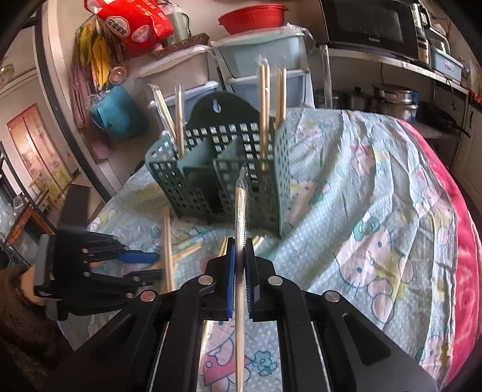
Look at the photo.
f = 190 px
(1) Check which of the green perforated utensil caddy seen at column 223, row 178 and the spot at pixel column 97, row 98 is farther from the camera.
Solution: My answer is the spot at pixel column 97, row 98.
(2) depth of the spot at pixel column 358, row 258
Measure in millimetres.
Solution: Its depth is about 168 mm.
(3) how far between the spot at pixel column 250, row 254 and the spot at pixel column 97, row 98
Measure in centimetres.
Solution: Approximately 113 cm.
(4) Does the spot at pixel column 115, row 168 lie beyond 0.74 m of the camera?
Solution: Yes
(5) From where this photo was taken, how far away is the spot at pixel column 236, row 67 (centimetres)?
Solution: About 57 cm.
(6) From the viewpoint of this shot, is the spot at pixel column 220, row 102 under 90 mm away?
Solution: No
